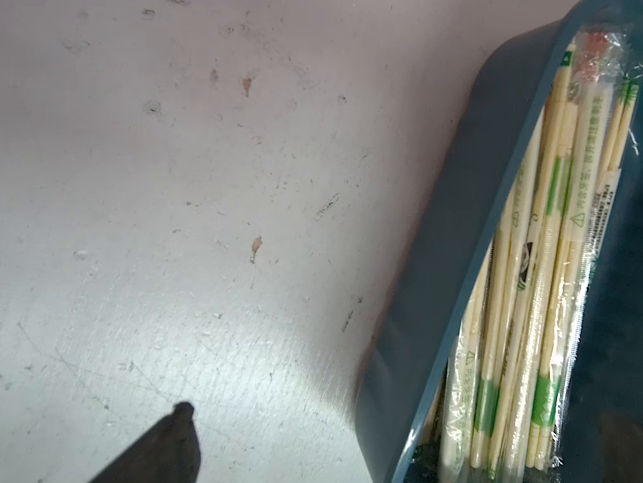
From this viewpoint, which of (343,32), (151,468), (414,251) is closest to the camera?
(151,468)

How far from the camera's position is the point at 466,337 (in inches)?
8.22

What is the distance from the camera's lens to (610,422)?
8.7cm

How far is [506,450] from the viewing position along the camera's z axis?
230 mm

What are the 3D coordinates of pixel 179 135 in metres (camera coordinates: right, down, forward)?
(-0.051, -0.038, 0.169)

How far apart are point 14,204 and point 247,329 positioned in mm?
91

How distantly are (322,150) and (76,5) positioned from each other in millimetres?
95

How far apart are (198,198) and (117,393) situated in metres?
0.078

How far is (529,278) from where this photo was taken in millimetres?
202

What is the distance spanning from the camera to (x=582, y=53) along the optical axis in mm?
178

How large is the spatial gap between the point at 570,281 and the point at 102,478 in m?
0.214

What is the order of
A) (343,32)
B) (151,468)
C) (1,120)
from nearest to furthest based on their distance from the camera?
(151,468) < (1,120) < (343,32)

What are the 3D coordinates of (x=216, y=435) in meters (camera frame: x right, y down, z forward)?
(-0.043, 0.078, 0.204)

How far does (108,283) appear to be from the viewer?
0.176m

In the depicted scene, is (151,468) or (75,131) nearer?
(151,468)

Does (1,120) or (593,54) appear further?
(593,54)

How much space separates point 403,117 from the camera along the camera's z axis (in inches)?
7.52

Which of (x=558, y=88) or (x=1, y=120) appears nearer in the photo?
(x=1, y=120)

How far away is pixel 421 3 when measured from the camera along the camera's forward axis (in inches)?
7.08

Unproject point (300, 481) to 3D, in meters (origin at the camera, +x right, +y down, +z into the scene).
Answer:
(-0.007, 0.108, 0.223)

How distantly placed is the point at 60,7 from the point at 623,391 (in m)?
0.315

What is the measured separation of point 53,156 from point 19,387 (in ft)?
0.258

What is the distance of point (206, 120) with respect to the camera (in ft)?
0.557
